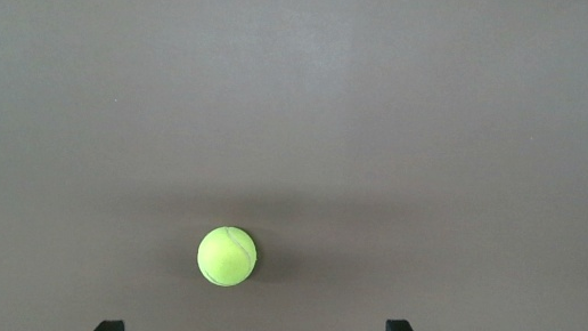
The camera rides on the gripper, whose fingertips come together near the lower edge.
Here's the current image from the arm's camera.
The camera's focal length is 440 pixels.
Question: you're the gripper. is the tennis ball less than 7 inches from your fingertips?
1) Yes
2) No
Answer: 2)

